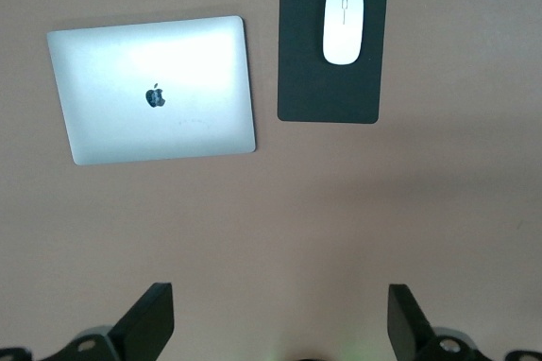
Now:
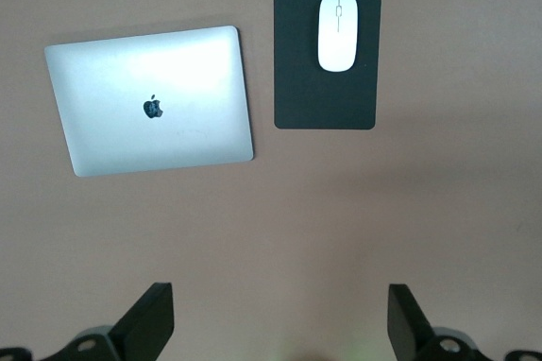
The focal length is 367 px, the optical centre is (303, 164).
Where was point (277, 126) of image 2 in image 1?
[280, 118]
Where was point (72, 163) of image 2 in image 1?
[71, 151]
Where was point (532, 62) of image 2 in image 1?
[535, 60]
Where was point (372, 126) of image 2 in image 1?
[375, 120]
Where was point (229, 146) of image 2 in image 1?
[232, 136]
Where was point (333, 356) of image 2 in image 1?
[331, 353]
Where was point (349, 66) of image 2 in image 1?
[354, 59]
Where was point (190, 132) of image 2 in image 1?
[192, 122]
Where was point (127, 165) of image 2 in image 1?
[127, 155]
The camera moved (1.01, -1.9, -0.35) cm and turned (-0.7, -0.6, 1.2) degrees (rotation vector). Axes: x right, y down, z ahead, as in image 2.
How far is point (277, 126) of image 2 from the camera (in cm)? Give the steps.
In image 1: (280, 118)
Lens distortion: small
Without the rotation = (280, 118) rotated by (0.7, 0.6, -1.2) degrees = (283, 114)
Shift in y = 114 − 126 = -12 px
Pixels from centre = 114 − 164 = -50 px
Depth = (focal length × move down − pixels from centre × move ahead) / shift = (367 × (-1.9) − (-50) × (-0.35)) / (-12) = (-697.3 − 17.5) / (-12) = -714.8 / (-12) = 59.6 cm
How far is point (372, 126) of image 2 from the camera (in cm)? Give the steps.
In image 1: (375, 120)
Lens distortion: small
Without the rotation = (375, 120) rotated by (0.7, 0.6, -1.2) degrees = (378, 114)
Shift in y = 114 − 126 = -12 px
Pixels from centre = 114 − 164 = -50 px
Depth = (focal length × move down − pixels from centre × move ahead) / shift = (367 × (-1.9) − (-50) × (-0.35)) / (-12) = (-697.3 − 17.5) / (-12) = -714.8 / (-12) = 59.6 cm
